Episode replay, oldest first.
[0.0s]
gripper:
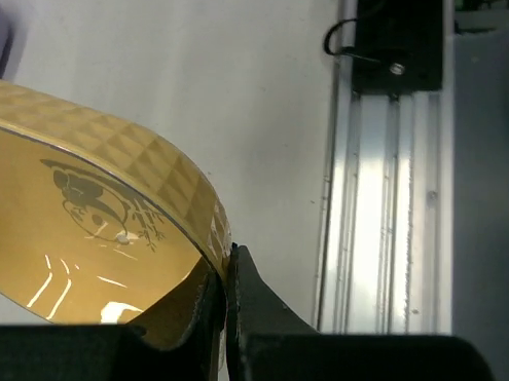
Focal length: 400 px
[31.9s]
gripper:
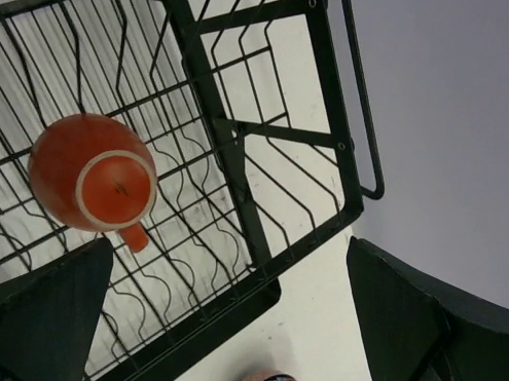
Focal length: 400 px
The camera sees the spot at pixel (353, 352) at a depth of 756 millimeters.
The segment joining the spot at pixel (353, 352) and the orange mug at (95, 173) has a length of 706 millimeters.
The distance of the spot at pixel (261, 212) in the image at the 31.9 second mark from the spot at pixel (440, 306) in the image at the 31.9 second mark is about 475 millimeters.
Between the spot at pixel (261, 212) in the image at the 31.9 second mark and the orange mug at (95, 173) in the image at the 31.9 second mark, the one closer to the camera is the orange mug at (95, 173) in the image at the 31.9 second mark.
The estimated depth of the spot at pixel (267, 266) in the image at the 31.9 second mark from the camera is 268 millimeters.
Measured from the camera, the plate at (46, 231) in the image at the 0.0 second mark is 193 millimeters away.
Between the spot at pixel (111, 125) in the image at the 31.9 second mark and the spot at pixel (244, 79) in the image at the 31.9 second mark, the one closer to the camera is the spot at pixel (111, 125) in the image at the 31.9 second mark.
